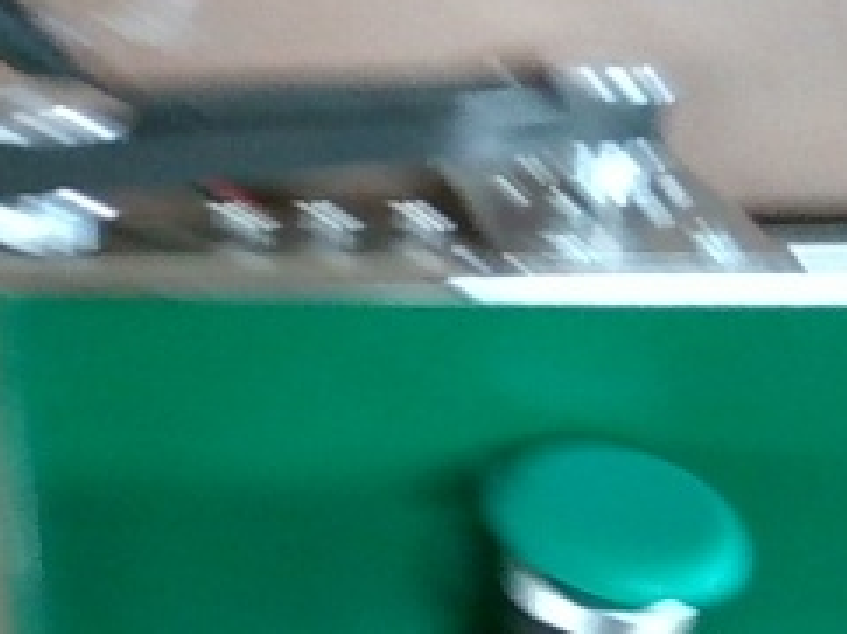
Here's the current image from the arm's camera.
Prompt: From the camera, how far is the green-capped button? [inches] Answer in JSON.
Response: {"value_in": 9}

